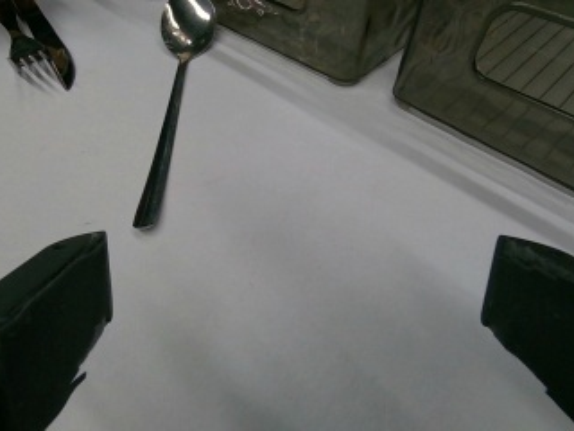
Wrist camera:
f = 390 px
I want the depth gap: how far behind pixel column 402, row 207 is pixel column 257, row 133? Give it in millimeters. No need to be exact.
28mm

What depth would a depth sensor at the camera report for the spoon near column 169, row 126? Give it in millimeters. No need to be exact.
202mm

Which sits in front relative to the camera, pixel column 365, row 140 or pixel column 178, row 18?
pixel column 365, row 140

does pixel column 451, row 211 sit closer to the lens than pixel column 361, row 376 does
no

